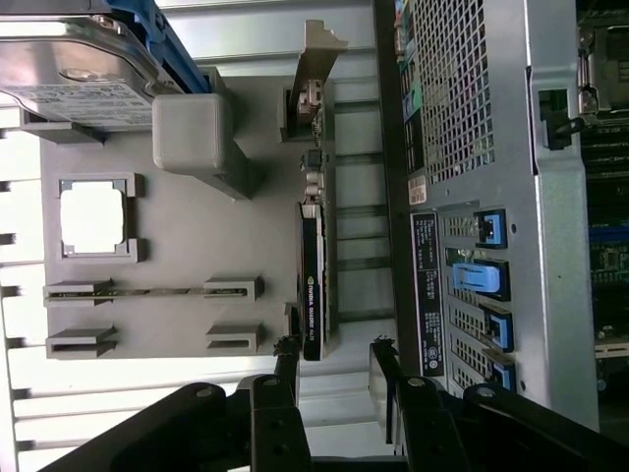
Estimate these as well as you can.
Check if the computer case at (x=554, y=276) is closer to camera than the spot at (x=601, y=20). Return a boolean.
True
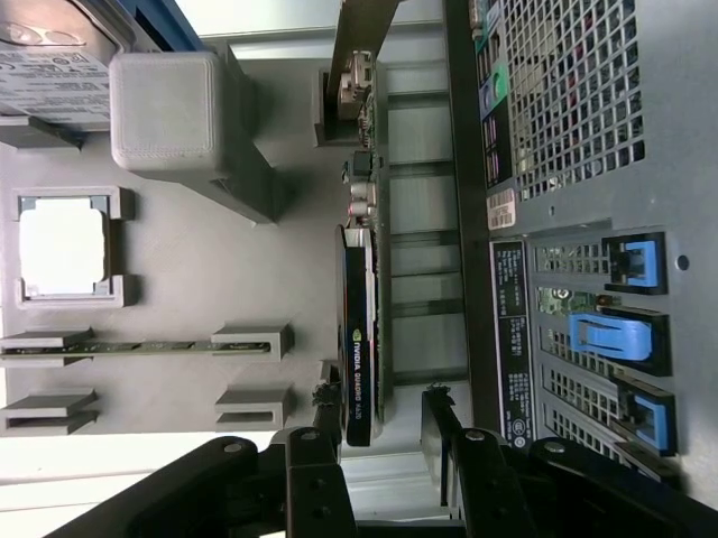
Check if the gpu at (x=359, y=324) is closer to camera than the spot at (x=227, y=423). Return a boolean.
True
